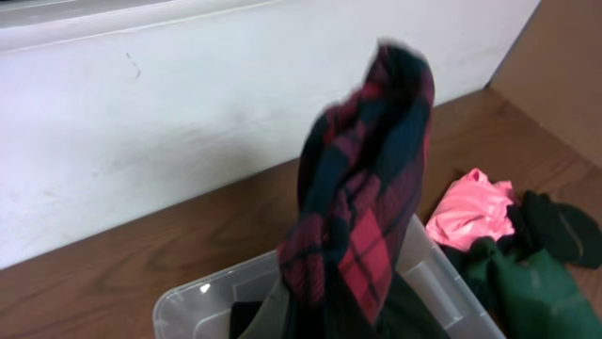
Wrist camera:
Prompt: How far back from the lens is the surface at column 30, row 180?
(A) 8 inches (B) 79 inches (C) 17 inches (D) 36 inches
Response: (C)

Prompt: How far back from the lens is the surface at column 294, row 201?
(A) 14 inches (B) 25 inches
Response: (B)

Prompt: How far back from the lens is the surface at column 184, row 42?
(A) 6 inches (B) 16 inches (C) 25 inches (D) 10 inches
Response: (B)

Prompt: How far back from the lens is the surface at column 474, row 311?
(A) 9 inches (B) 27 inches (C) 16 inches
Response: (C)

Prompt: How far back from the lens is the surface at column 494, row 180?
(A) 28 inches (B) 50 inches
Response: (A)

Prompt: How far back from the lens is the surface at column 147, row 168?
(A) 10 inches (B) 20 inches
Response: (B)

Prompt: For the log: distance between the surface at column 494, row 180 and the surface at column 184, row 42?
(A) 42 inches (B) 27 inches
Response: (B)

